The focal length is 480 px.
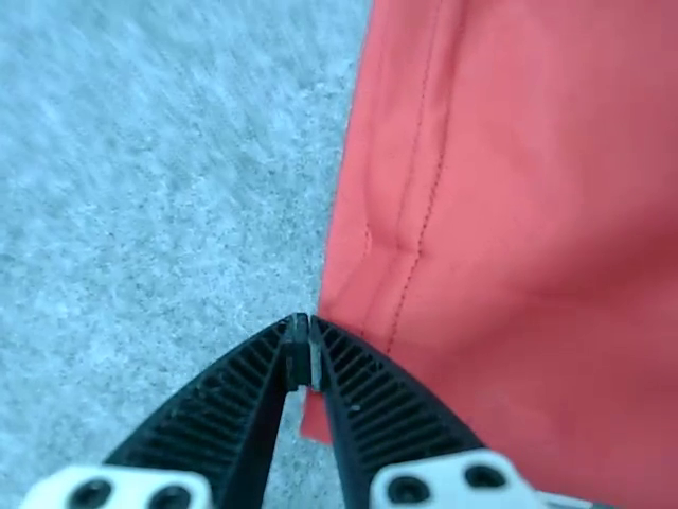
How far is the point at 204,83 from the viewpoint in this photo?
0.452ft

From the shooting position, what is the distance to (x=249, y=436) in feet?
0.293

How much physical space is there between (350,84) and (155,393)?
109 mm

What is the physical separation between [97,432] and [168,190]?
8.0cm

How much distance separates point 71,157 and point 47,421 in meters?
0.084

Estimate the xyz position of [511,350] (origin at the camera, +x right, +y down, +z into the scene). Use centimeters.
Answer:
(5.2, 2.8, 13.5)

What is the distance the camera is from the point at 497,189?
131 millimetres

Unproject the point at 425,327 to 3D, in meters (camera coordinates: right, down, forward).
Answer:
(0.028, 0.022, 0.134)

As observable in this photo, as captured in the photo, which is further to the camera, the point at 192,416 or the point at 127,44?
the point at 127,44

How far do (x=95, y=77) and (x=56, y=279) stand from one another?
2.45 inches

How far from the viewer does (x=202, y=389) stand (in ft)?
0.323

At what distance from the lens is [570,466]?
0.444ft

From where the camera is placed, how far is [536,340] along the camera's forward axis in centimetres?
13.4

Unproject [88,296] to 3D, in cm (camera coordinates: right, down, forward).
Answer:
(-7.3, 1.4, 14.9)

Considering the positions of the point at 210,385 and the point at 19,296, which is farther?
the point at 19,296

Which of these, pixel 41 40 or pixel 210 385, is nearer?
pixel 210 385

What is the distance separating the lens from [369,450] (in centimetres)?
8.3

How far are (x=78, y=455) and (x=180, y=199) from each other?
0.290 ft

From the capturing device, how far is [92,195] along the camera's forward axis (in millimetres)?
146

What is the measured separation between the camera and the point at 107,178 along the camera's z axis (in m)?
0.145

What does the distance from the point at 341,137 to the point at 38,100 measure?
0.304 feet
